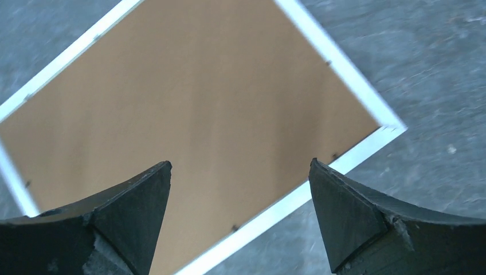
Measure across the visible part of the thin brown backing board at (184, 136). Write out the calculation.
Physical size ≈ 32.0 cm
Opposite edges: (102, 37), (251, 217)
Size in pixels = sqrt((251 - 102)^2 + (217 - 37)^2) = 234 px
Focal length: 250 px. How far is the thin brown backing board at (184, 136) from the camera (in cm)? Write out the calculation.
Depth = focal length * physical size / size in pixels = 250 * 32.0 / 234 = 34.2 cm
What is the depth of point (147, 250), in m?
0.11
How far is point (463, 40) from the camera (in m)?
0.28
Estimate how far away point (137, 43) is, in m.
0.34
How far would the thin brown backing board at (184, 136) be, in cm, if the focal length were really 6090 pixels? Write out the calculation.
Depth = focal length * physical size / size in pixels = 6090 * 32.0 / 234 = 832.8 cm
